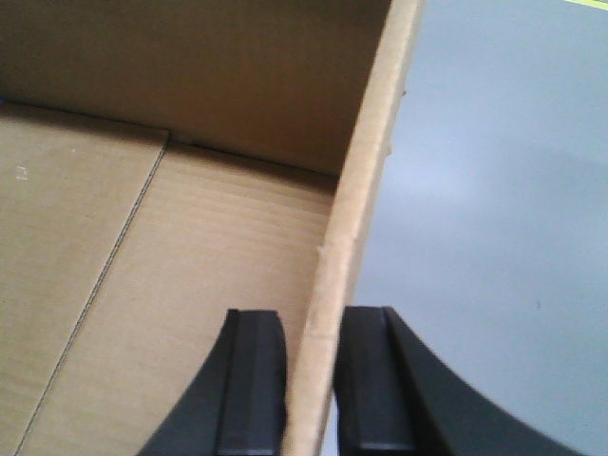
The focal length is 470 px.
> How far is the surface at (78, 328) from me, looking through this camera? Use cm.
~28.8 cm.
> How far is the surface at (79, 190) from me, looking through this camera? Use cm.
~33.1 cm.
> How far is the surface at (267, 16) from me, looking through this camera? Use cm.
~20.9 cm.
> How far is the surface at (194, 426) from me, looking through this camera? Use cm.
~7.2 cm.
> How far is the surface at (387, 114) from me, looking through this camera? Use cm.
~11.6 cm.
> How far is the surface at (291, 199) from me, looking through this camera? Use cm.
~32.2 cm.
